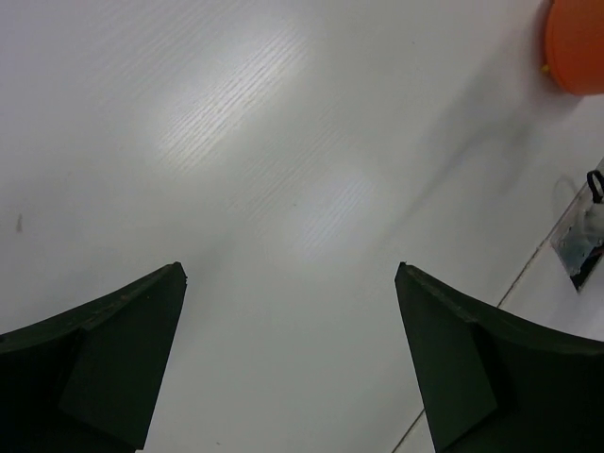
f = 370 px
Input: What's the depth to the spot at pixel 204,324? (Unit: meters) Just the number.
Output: 0.333
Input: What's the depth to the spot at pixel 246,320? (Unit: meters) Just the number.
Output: 0.350
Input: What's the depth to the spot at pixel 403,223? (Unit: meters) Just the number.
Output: 0.415
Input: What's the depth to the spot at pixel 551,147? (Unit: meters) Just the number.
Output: 0.511
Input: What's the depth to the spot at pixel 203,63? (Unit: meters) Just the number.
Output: 0.303
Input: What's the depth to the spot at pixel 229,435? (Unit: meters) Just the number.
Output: 0.358
